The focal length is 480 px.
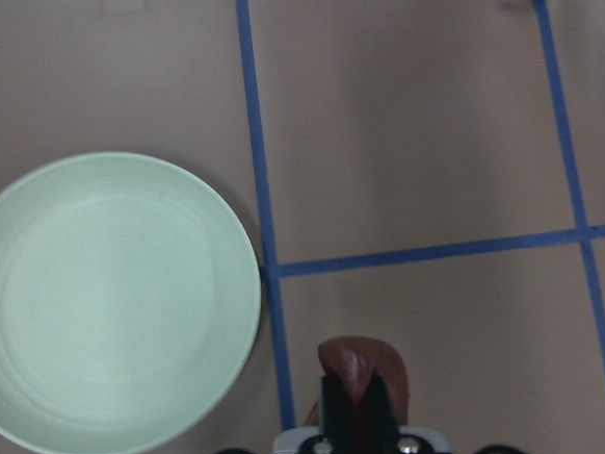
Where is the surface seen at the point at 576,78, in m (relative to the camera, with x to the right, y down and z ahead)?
(0.228, -0.123, 0.395)

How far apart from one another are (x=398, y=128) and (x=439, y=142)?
34mm

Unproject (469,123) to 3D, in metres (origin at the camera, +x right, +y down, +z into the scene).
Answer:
(0.133, -0.083, 0.382)

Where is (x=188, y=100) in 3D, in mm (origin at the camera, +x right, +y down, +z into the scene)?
(-87, -97, 372)

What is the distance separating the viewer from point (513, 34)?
0.399m

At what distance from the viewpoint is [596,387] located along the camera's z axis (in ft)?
1.144

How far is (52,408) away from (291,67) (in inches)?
11.69

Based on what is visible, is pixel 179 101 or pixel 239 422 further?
pixel 179 101

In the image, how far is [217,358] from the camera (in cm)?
32.4

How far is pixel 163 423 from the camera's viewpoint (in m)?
0.311

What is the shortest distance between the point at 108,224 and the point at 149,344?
8.9 centimetres

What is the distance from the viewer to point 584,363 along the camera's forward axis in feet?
1.153

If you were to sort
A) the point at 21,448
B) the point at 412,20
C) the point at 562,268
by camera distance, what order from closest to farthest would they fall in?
1. the point at 21,448
2. the point at 562,268
3. the point at 412,20

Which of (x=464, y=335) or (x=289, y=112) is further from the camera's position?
(x=289, y=112)

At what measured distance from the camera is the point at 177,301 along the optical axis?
0.337 metres

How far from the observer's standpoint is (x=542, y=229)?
368 mm

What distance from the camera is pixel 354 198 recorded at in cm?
36.5

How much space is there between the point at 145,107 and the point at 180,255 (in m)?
0.118

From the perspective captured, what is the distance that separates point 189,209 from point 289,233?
2.90 inches

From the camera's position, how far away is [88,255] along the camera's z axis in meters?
0.339

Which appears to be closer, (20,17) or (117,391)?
(117,391)

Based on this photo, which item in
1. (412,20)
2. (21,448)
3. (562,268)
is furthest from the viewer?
(412,20)

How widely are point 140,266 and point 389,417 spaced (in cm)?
25.3
